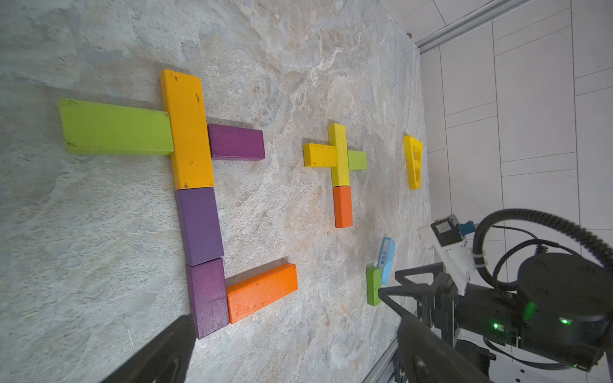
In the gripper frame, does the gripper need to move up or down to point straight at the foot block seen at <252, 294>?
Down.
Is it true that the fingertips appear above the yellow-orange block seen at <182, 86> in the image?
No.
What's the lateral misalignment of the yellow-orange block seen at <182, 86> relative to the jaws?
95 millimeters left.
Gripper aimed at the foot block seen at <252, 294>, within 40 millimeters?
No.
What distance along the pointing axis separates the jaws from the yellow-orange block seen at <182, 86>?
134 millimeters.
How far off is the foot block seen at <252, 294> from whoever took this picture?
213 millimeters.
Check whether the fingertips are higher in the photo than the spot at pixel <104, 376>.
Yes.
